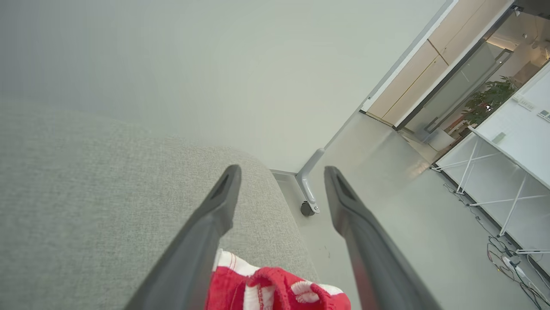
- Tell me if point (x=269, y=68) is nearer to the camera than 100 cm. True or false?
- True
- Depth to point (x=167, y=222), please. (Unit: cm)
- 20.2 cm
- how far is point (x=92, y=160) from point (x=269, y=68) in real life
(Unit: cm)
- 45.0 cm
